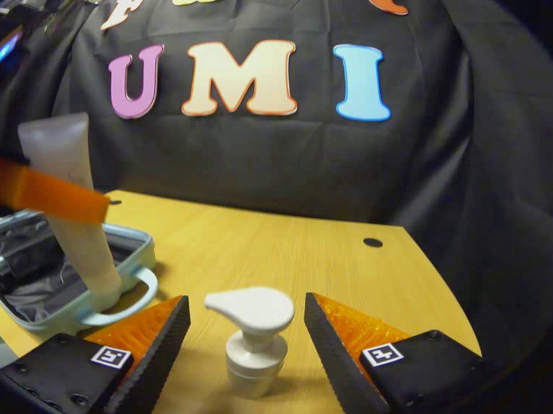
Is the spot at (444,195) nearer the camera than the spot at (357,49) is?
No.
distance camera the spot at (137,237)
15.3 in.
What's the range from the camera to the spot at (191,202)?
31.4 in.
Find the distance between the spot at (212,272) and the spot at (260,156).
17.5 in.
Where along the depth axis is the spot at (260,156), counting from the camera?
28.1 in.
